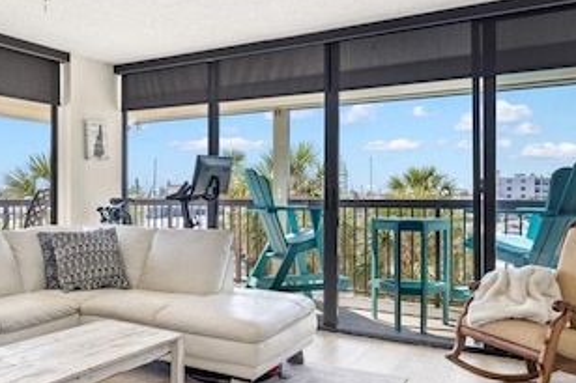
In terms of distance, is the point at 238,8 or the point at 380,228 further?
the point at 380,228

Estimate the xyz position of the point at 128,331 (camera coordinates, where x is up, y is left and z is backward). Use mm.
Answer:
(-707, 810, -2649)

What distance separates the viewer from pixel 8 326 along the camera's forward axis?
2.92 metres

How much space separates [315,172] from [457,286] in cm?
142

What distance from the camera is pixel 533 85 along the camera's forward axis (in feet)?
13.8

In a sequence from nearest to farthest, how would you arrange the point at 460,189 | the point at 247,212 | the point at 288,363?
the point at 288,363
the point at 460,189
the point at 247,212

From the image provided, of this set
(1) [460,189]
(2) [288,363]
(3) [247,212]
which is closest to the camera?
(2) [288,363]

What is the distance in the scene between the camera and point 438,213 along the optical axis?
4621mm

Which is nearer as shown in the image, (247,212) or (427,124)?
(427,124)

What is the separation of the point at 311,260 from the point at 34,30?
3102 mm

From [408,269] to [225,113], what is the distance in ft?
6.96

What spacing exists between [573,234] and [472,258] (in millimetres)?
811

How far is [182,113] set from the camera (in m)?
5.41

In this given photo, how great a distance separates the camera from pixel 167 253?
3.90 m

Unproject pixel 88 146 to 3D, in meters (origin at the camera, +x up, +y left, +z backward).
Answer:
(0.45, 1.98, -5.15)

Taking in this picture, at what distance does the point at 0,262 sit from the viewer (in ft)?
11.4

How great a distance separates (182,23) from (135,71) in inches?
56.4

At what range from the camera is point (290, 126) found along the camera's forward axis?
5.03m

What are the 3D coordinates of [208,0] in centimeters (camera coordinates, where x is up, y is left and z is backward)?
(130, 56, -371)

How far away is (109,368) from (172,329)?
0.97m

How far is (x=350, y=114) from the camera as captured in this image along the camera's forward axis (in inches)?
186

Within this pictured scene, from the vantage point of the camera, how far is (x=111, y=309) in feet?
11.0

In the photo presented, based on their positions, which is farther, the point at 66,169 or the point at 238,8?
the point at 66,169
